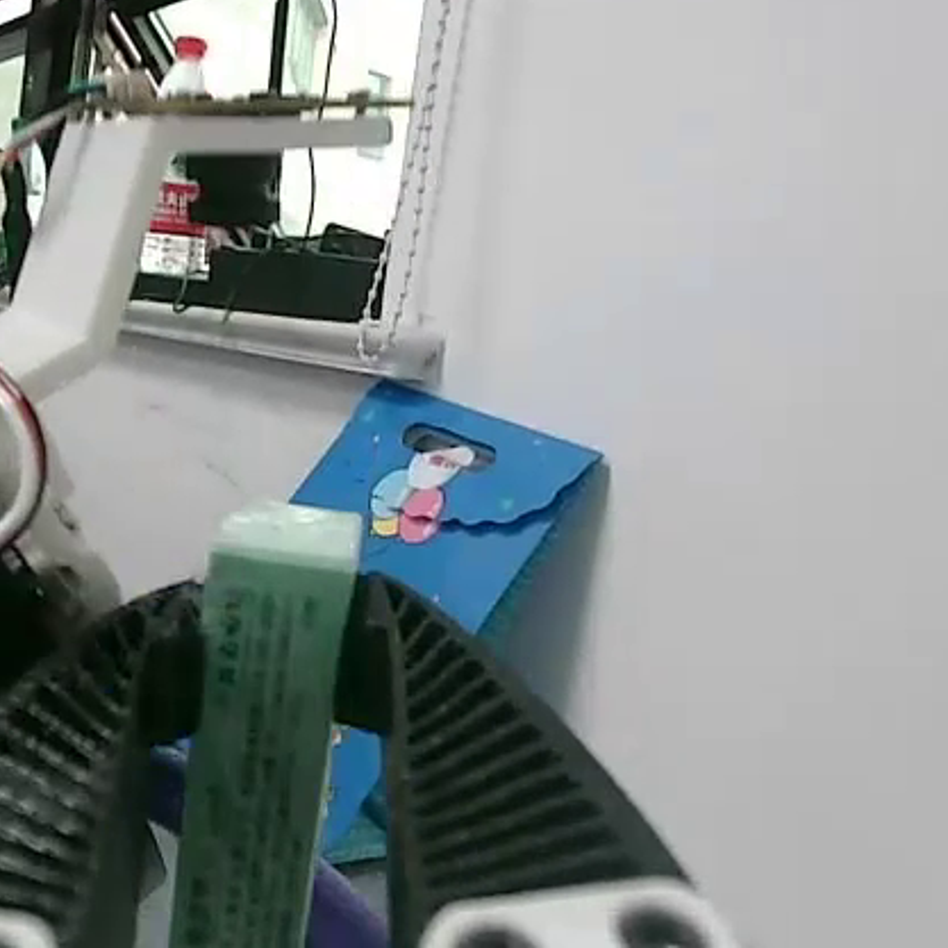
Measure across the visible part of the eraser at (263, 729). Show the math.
Actual span ≈ 1.6 cm
Edge pixels: (198, 721), (331, 739)
Span in the image = √((331 - 198)² + (739 - 721)²) = 134 px
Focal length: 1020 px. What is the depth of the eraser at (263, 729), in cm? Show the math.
Depth = focal length × actual span / span in the image = 1020 × 1.6 / 134 = 12.2 cm
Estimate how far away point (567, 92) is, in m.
0.592
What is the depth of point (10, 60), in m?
1.883
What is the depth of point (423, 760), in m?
0.094
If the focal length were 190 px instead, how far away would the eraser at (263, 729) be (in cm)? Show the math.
Depth = focal length × actual span / span in the image = 190 × 1.6 / 134 = 2.3 cm
